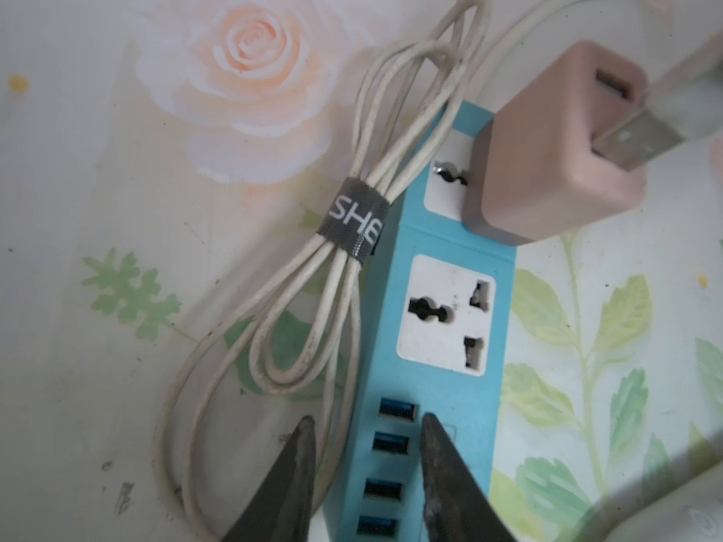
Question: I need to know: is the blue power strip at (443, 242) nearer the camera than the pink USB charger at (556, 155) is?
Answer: no

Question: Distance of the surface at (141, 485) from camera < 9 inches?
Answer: yes

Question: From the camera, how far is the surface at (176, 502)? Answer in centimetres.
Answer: 10.8 centimetres

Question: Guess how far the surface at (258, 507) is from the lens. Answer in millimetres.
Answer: 66 millimetres

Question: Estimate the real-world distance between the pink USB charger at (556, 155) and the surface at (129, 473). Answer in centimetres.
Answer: 15.9 centimetres

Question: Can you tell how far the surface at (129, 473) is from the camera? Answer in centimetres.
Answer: 10.7 centimetres

